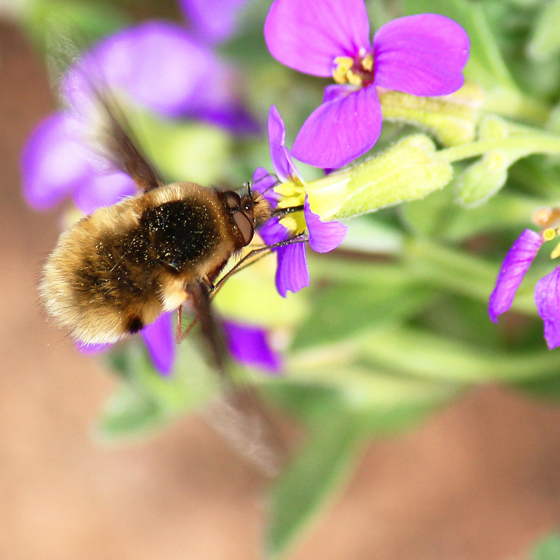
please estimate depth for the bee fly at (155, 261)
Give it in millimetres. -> 65 millimetres
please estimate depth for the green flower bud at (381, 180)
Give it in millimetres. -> 63 millimetres
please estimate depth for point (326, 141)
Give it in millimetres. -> 61 millimetres
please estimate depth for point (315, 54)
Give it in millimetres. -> 64 millimetres
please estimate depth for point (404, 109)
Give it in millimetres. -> 65 millimetres
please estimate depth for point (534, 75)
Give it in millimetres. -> 78 millimetres
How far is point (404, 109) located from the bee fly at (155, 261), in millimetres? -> 15 millimetres
